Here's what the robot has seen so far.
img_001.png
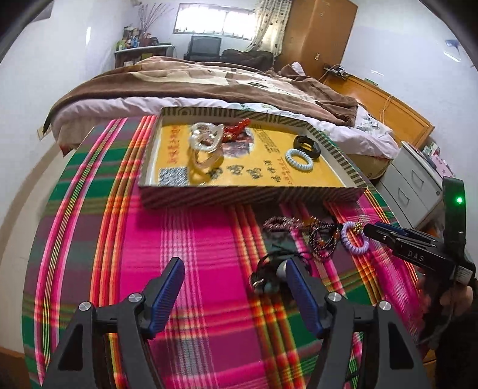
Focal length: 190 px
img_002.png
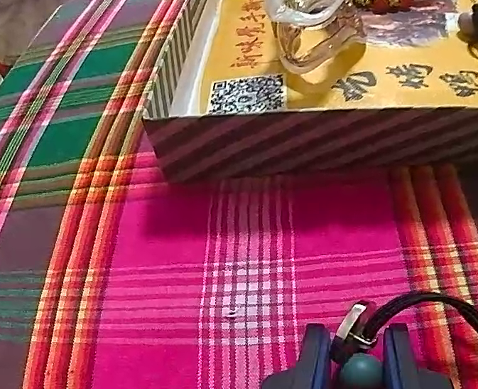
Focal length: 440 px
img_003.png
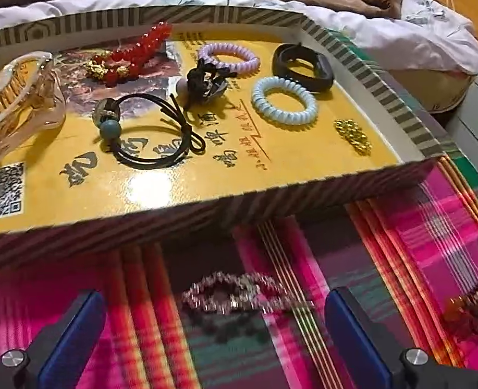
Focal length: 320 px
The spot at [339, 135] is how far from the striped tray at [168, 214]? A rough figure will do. 6 in
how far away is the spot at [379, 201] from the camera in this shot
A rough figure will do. 8 in
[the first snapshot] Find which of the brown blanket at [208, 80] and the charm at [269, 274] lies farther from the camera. the brown blanket
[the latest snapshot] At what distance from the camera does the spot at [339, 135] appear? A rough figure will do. 9 in
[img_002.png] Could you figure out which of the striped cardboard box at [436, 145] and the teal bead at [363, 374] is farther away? the striped cardboard box
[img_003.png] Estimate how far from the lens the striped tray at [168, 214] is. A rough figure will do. 5 in
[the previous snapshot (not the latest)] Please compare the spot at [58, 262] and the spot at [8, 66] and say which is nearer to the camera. the spot at [58, 262]
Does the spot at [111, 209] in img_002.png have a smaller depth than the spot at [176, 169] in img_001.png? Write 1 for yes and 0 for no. 1
